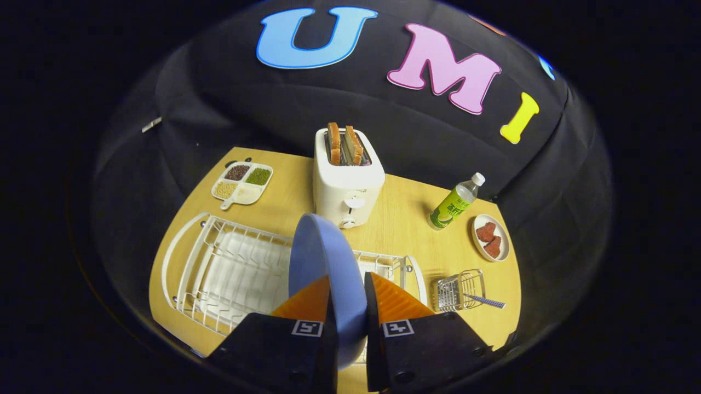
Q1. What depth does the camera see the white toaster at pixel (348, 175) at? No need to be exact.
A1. 29cm.

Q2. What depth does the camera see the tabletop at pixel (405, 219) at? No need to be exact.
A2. 46cm.

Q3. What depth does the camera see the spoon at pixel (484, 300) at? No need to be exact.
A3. 23cm.

